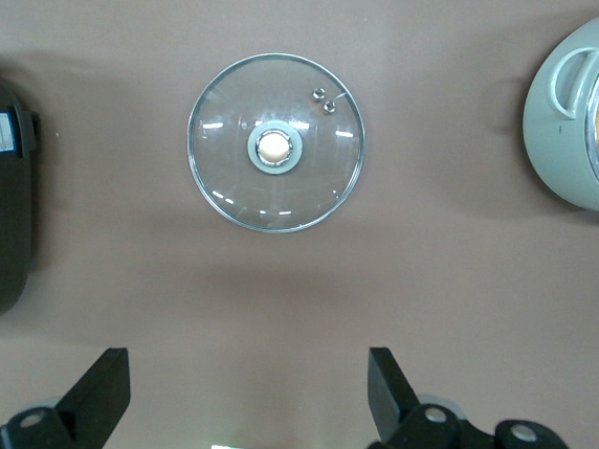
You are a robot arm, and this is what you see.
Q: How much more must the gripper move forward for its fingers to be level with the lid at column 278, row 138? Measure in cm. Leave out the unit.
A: 35.0
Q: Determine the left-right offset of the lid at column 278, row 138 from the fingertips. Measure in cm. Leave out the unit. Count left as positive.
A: -1.3
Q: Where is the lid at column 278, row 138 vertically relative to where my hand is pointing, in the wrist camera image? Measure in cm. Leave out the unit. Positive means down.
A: -11.2
